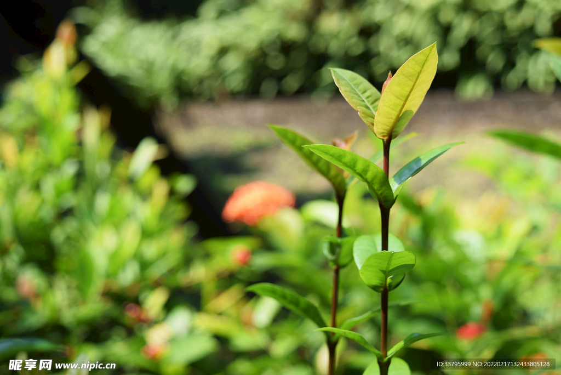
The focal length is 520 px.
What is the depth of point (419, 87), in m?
0.219
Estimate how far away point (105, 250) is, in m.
0.585
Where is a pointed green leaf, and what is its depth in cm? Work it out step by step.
Pixel: (405, 93)
Edges: (378, 137), (435, 43)
Span in the image = sqrt((435 - 378)^2 + (137 - 43)^2) = 110 px
Actual span: about 4.6 cm
Depth = focal length * actual span / span in the image = 520 * 4.6 / 110 = 21.7 cm
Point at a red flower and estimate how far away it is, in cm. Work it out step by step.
Pixel: (256, 202)
Edges: (222, 211), (291, 193)
Span in the image = sqrt((291 - 222)^2 + (211 - 193)^2) = 71 px
Actual span: about 8.6 cm
Depth = focal length * actual span / span in the image = 520 * 8.6 / 71 = 63.0 cm
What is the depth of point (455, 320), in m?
0.527
